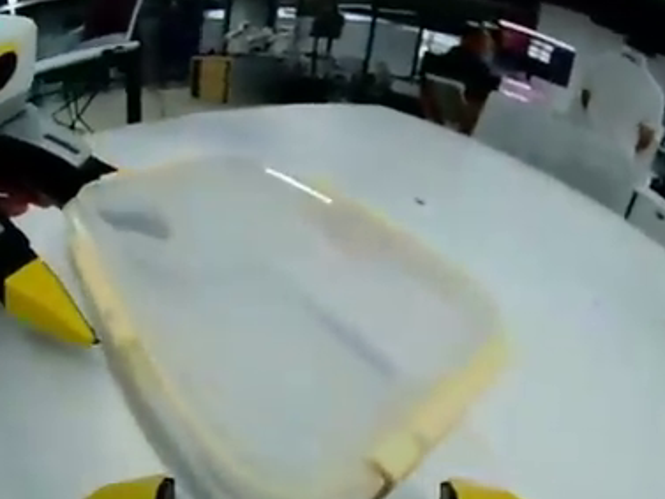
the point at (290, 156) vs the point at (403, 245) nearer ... The point at (403, 245)
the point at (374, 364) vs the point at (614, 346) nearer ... The point at (374, 364)
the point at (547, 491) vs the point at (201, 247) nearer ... The point at (547, 491)
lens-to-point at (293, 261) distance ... 0.245 metres
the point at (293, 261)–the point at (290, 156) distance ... 0.245 metres
